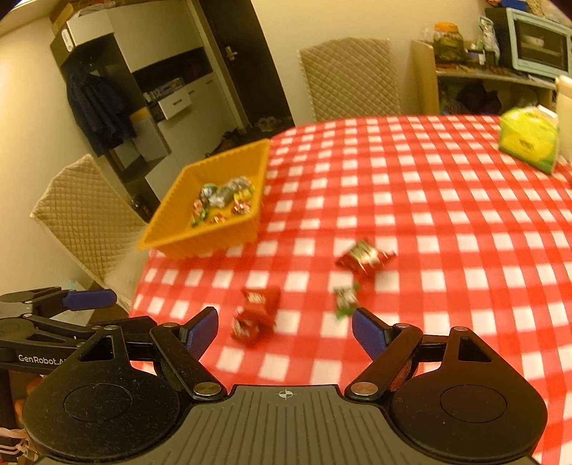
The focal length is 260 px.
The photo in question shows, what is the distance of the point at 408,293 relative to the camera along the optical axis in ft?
0.91

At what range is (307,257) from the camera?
1.177 feet

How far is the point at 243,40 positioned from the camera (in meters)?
2.41

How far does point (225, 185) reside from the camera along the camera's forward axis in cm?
53.7

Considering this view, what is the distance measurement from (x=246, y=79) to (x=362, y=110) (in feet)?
7.73

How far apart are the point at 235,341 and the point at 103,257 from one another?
116.7 cm

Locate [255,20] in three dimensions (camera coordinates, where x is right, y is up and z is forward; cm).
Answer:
(-33.4, 255.0, 218.6)

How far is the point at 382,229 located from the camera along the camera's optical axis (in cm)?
35.4

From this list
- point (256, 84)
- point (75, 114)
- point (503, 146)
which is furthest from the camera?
point (256, 84)

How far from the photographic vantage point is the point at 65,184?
0.93m

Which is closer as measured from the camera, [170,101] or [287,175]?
[287,175]

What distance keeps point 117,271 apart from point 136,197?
1.28 meters

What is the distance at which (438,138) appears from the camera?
18.99 inches

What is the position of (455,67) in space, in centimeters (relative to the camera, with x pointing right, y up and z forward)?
(68.7, 72.8, 73.3)

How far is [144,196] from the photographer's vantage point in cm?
209.4

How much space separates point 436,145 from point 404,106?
0.99 meters

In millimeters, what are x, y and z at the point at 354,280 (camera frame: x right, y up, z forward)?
(83, -39, 312)

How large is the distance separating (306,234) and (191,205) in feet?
0.94

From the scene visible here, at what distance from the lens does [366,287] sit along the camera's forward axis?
30.1cm

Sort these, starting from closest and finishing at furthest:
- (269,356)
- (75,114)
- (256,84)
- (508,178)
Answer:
(269,356), (508,178), (75,114), (256,84)

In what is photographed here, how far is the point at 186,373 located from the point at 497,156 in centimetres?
59.6

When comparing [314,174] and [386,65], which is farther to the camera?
[386,65]

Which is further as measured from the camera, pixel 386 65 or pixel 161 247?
pixel 386 65
